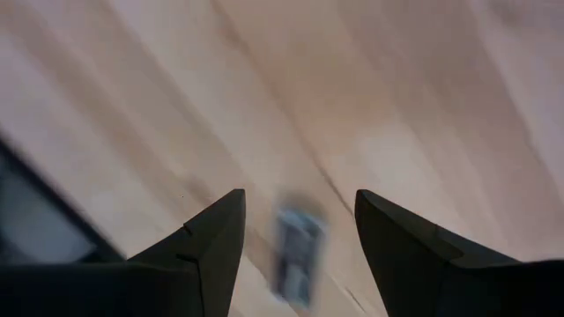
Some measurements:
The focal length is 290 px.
Prompt: To line the hand up with the dark candy located at <295, 251>, how far left or right, and how far up or down?
Response: You'd go 0.001 m to the left and 0.064 m down.

Prompt: How far ahead of the fingertips, in the direction they point, is the dark candy located at <295, 251>?
Response: Looks like 0.053 m.

